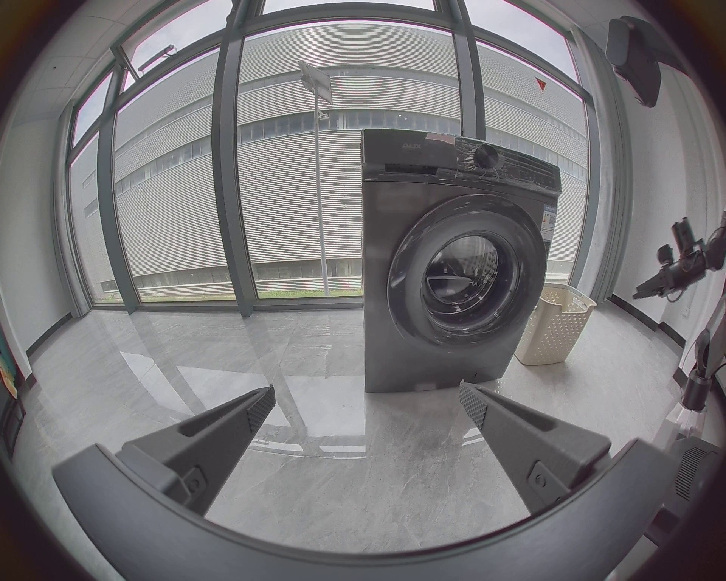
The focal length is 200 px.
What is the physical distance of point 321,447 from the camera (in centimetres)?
50.7

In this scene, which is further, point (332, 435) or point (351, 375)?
point (351, 375)

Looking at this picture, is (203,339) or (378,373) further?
(203,339)

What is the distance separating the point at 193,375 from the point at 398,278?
1.03m

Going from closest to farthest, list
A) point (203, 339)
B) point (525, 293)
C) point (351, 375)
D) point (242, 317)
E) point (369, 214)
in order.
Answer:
point (369, 214), point (525, 293), point (351, 375), point (203, 339), point (242, 317)

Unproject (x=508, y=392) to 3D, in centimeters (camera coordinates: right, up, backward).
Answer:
(60.6, -42.4, -63.8)

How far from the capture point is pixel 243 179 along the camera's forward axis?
1.00 metres

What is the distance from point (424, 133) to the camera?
35.2 cm

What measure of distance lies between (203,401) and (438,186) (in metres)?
1.10

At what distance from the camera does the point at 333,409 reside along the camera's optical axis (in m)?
0.64

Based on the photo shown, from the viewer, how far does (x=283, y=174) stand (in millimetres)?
1016

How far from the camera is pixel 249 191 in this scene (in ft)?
3.42

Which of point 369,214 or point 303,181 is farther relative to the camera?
point 303,181

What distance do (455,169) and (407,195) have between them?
127 millimetres

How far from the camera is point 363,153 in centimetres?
36.7

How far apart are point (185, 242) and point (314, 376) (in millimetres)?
1369

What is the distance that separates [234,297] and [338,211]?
1.00m

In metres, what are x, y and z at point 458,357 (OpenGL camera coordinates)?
(0.332, -0.233, -0.616)

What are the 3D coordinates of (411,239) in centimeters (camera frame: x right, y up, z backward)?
(11.5, 11.8, -44.1)

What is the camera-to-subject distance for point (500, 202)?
408 mm

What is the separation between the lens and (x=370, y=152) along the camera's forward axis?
36.5 centimetres

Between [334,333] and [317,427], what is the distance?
54.2cm

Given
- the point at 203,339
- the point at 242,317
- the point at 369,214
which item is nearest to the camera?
the point at 369,214
